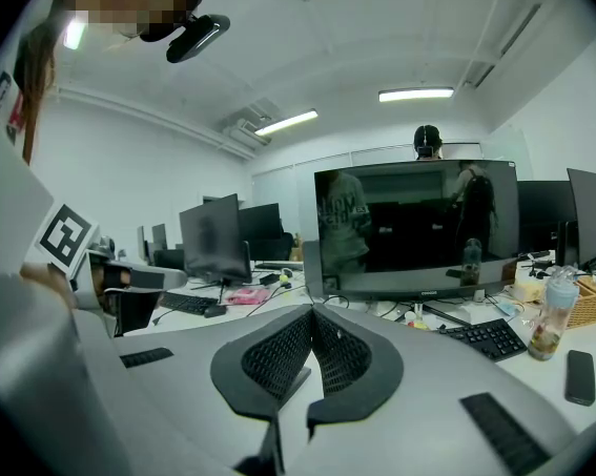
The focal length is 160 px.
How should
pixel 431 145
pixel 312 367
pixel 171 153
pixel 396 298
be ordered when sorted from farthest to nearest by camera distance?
pixel 171 153, pixel 431 145, pixel 396 298, pixel 312 367

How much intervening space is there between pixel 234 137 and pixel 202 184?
126.9cm

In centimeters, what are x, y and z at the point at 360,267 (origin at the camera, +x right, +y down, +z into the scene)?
(16.9, 8.3, 41.3)

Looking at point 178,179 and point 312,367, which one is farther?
point 178,179

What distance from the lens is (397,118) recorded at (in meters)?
2.20

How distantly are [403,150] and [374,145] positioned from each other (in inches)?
21.41

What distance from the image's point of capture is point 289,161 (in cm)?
335.6

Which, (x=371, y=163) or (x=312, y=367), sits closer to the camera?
(x=312, y=367)

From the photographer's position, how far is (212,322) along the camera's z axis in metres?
0.51

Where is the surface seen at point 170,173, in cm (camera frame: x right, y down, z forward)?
(-236.6, -113.3, 238.5)

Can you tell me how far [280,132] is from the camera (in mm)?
3349

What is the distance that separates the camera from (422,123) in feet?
6.62

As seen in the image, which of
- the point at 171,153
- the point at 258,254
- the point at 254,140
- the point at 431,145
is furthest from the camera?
the point at 254,140

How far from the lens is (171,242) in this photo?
2.47 m

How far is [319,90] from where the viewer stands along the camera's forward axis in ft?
7.55

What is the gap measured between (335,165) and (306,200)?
3.097ft

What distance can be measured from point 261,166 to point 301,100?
1803 mm

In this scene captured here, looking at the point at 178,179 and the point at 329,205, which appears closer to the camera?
the point at 329,205

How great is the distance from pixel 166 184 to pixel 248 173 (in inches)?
80.38

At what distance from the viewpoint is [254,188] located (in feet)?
12.76

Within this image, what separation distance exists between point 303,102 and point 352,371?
12.543 ft

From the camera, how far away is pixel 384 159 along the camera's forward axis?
8.108 feet

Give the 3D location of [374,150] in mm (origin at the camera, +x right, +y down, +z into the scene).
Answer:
(1431, -1641, 2523)
